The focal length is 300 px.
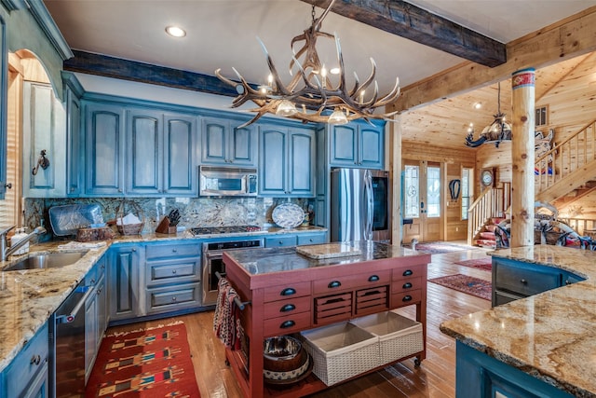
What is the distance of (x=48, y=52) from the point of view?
7.39 feet

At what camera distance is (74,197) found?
2.96 m

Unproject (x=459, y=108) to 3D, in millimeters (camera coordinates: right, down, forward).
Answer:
(3923, -2193, 7281)

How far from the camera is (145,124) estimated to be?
3412 millimetres

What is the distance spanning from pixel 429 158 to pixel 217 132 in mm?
6724

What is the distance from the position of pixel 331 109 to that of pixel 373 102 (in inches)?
78.5

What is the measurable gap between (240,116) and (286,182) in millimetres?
1065

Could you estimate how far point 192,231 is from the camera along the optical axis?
142 inches

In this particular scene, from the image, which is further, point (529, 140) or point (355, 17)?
point (529, 140)

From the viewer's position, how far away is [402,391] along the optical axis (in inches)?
80.8

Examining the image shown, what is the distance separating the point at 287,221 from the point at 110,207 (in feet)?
7.27

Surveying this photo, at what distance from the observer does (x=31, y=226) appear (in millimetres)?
2619

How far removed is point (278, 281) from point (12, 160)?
2232mm

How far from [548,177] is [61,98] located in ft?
29.2

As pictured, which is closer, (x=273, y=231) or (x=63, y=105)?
(x=63, y=105)

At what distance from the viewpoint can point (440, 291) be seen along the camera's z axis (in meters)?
4.25

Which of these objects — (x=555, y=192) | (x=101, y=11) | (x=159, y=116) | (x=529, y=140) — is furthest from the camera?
(x=555, y=192)

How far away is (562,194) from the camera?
640 centimetres

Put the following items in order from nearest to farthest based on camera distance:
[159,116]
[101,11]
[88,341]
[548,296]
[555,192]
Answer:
1. [548,296]
2. [88,341]
3. [101,11]
4. [159,116]
5. [555,192]

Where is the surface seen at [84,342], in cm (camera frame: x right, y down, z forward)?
(-133, 89, 186)

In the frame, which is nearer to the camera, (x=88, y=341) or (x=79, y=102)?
(x=88, y=341)

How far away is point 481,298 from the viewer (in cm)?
392

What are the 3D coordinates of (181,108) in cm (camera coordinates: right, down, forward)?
(-138, -107, 354)
